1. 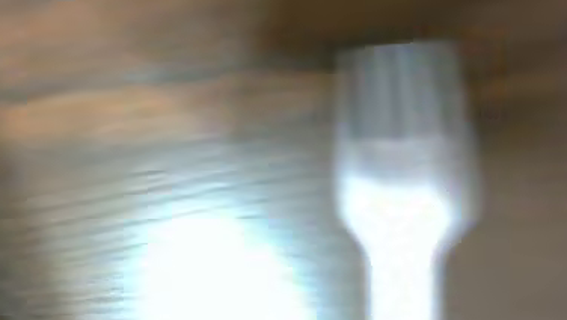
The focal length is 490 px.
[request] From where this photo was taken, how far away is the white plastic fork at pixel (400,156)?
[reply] 14.2 cm
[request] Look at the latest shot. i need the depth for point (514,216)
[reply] 14.5 cm
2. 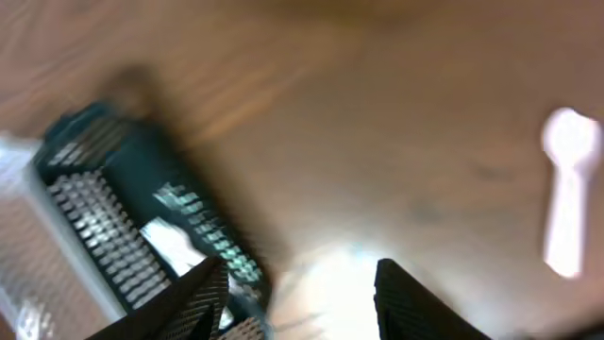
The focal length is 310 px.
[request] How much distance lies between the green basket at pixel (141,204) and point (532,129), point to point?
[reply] 45.1 cm
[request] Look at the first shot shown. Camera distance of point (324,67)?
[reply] 13.7 cm
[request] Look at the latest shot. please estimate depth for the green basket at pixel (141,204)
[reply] 38.7 cm
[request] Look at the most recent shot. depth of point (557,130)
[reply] 30.4 cm
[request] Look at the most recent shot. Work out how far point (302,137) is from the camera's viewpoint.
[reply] 35.1 cm
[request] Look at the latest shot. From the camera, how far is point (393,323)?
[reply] 8.0 cm
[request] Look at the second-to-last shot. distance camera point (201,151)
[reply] 14.4 cm
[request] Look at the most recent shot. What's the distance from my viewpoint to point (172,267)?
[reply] 38.3 cm
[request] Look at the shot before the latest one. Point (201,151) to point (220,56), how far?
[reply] 2.8 cm
